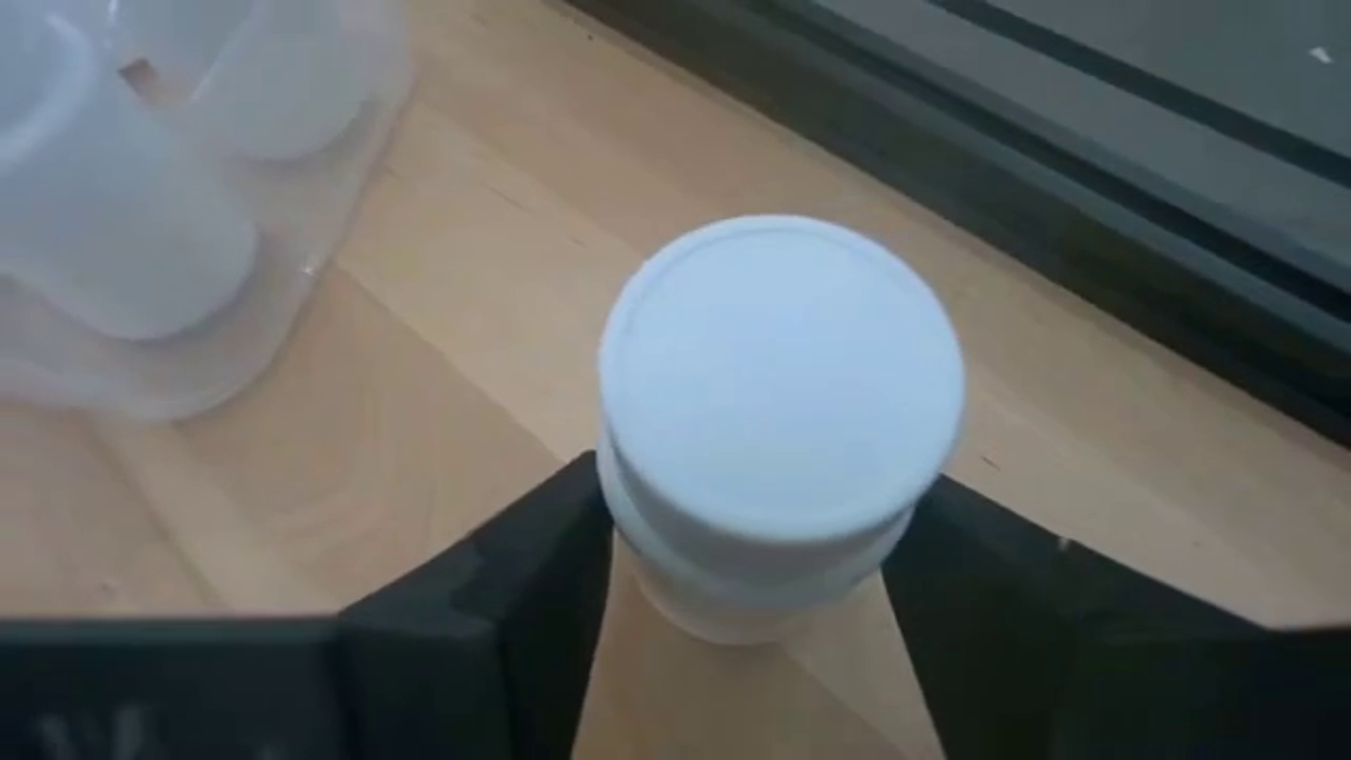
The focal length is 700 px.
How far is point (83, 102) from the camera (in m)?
0.110
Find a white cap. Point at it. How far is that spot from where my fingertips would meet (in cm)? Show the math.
Where the fingertips would meet: at (741, 502), depth ≈ 10.9 cm
White cap: at (786, 387), depth ≈ 7.3 cm
Ahead = object depth - fingertip depth = 7.3 - 10.9 = -3.6 cm
Right of the fingertips ≈ 0.1 cm
Down from the fingertips ≈ -1.8 cm
Distance = sqrt(ahead^2 + right^2 + down^2) = sqrt((-3.6)^2 + 0.1^2 + (-1.8)^2) = 4.0 cm
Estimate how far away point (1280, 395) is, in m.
0.137
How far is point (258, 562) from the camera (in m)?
0.132
